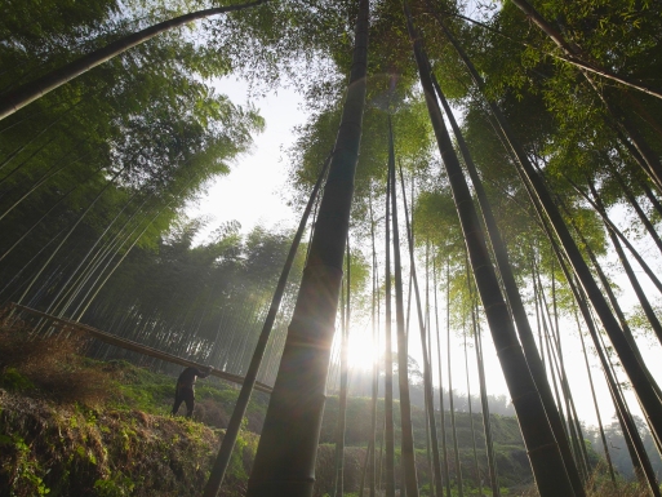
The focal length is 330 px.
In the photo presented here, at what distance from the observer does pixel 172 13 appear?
5500 mm

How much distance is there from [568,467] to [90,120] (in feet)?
26.4

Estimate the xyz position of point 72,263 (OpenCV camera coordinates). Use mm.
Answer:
(-7956, 490, 11783)

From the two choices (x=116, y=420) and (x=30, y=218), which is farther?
(x=30, y=218)

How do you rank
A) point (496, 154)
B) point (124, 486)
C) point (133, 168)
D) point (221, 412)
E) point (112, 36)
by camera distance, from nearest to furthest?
point (124, 486) → point (496, 154) → point (112, 36) → point (133, 168) → point (221, 412)

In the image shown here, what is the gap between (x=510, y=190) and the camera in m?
5.30

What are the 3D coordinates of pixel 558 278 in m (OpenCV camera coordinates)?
(4.36, 0.57, 5.81)

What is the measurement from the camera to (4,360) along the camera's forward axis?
3.71m

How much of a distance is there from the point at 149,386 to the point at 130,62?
8518 millimetres

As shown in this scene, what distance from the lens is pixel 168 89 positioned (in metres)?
6.25

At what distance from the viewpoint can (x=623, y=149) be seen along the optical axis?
163 inches

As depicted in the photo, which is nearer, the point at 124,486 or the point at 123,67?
the point at 124,486

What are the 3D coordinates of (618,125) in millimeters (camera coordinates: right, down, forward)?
(3075, -1305, 3156)

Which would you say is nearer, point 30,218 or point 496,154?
point 496,154

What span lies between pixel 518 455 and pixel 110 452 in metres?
14.1

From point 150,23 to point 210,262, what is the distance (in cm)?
1021

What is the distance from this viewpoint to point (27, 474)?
9.30 ft

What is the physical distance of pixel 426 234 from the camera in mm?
6184

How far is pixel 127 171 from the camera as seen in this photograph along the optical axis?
8288 millimetres

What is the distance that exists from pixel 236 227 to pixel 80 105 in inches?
283

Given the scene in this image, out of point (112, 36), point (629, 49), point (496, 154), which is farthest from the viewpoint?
point (112, 36)

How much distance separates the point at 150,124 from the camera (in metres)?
7.80

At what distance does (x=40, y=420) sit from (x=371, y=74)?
4.50 metres
